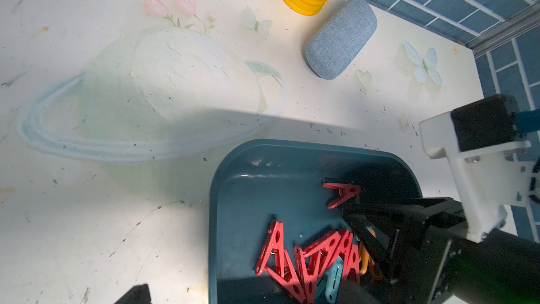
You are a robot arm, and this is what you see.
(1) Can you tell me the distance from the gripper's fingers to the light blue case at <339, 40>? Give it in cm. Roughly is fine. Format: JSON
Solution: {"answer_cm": 31}
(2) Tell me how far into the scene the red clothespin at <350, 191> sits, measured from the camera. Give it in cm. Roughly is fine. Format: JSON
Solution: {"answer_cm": 27}
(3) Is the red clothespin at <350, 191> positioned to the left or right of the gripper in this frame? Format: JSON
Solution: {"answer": "right"}
